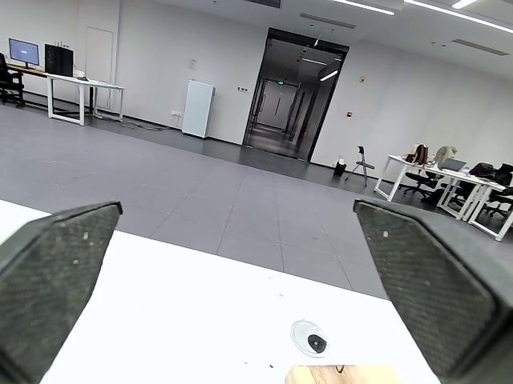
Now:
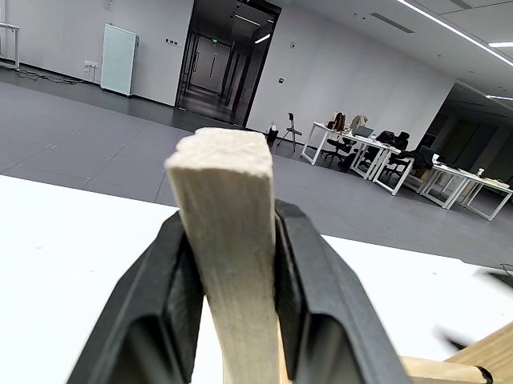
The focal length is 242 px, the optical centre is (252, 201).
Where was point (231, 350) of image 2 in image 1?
out of view
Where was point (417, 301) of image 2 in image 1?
out of view
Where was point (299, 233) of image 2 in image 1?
moved
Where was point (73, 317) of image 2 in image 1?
out of view
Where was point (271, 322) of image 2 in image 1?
out of view
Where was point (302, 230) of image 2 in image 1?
moved
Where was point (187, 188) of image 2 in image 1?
moved
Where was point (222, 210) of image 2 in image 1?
moved
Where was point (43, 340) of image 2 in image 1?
out of view
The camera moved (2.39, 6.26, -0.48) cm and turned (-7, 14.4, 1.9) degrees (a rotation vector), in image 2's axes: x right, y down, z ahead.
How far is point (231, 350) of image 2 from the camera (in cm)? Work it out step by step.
Match in image 1: out of view, so can't triangulate
Estimated depth ~ 9.2 cm
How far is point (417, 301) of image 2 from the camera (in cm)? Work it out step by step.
Match in image 1: out of view, so can't triangulate
Estimated depth ~ 44.7 cm
